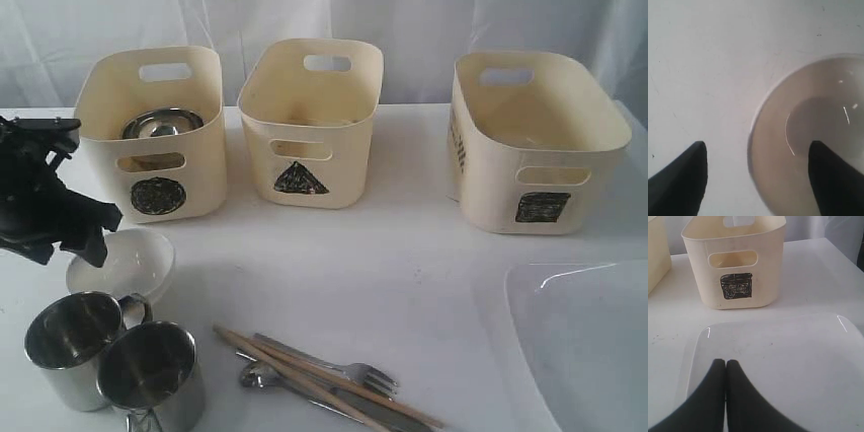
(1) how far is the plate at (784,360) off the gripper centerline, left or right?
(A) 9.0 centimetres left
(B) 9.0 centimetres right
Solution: B
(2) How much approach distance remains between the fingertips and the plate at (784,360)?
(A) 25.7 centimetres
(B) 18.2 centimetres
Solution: B
